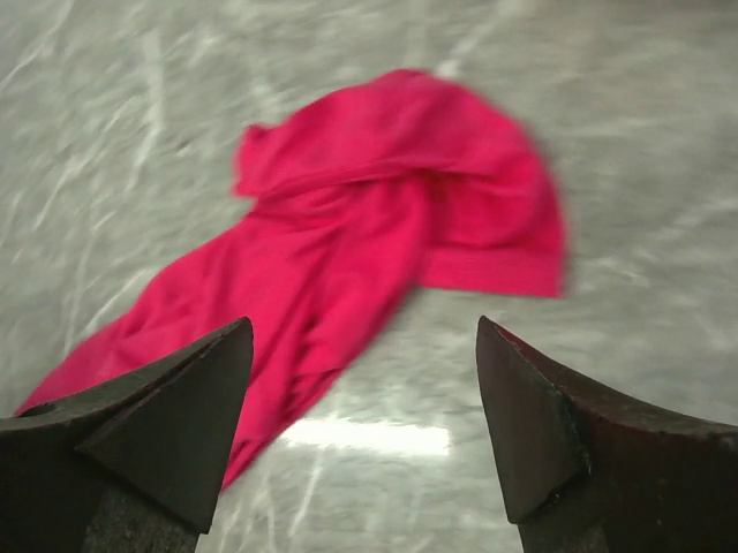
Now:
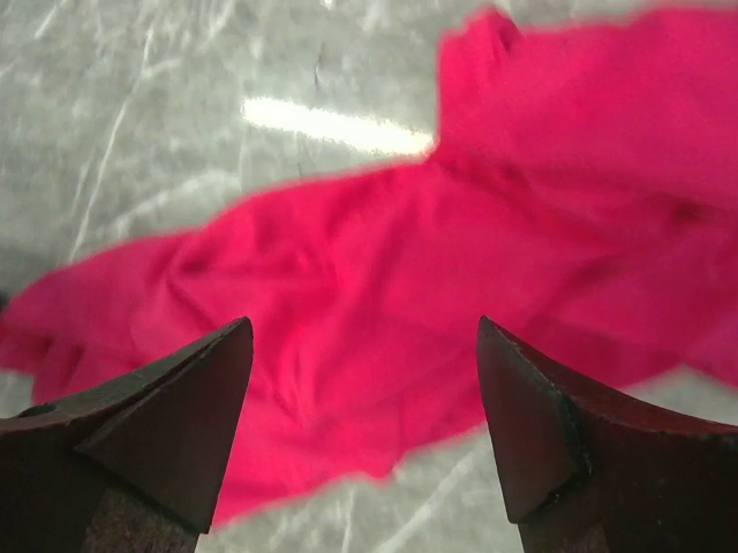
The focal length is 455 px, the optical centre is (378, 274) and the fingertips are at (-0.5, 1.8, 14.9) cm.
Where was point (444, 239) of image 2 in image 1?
[254, 252]
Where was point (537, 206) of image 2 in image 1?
[295, 215]
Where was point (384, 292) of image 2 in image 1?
[229, 298]
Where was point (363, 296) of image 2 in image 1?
[215, 306]
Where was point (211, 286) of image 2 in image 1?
[141, 339]
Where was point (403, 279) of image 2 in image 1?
[239, 285]
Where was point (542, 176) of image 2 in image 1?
[287, 195]
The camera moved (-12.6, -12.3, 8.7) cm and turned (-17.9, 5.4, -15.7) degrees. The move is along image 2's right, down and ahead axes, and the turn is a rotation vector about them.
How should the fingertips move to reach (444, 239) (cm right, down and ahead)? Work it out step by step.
Same point in image 1: (254, 252)
Lens distortion: small
Corrected for the turn = (254, 252) rotated by (17.9, -5.4, 15.7) degrees = (227, 57)
Disparity in x = 227 - 444 = -217 px
Pixels from centre = 227 - 378 = -151 px
Depth = (focal length * move right - pixels from centre * move ahead) / disparity = (455 * (-12.6) - (-151) * 8.7) / (-217) = (-5733 - (-1313.7)) / (-217) = -4419.3 / (-217) = 20.4 cm
Right of the camera = (x - centre x) * depth / focal length = (444 - 378) * 20.4 / 455 = 3.0 cm
Down from the camera = (y - centre y) * depth / focal length = (239 - 274) * 20.4 / 455 = -1.6 cm
Offset = (right, down, depth) - fingertips = (3.0, -1.6, 20.4) - (-0.5, 1.8, 14.9) = (3.5, -3.4, 5.5) cm
Between the fingers? no
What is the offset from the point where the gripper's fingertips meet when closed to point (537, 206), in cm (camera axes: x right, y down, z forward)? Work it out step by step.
Same point in image 1: (295, 215)
Lens distortion: small
Corrected for the turn = (295, 215) rotated by (17.9, -5.4, 15.7) degrees = (282, 27)
Disparity in x = 282 - 537 = -255 px
Pixels from centre = 282 - 378 = -96 px
Depth = (focal length * move right - pixels from centre * move ahead) / disparity = (455 * (-12.6) - (-96) * 8.7) / (-255) = (-5733 - (-835.2)) / (-255) = -4897.8 / (-255) = 19.2 cm
Right of the camera = (x - centre x) * depth / focal length = (537 - 378) * 19.2 / 455 = 6.7 cm
Down from the camera = (y - centre y) * depth / focal length = (206 - 274) * 19.2 / 455 = -2.9 cm
Offset = (right, down, depth) - fingertips = (6.7, -2.9, 19.2) - (-0.5, 1.8, 14.9) = (7.2, -4.7, 4.3) cm
Between the fingers? no
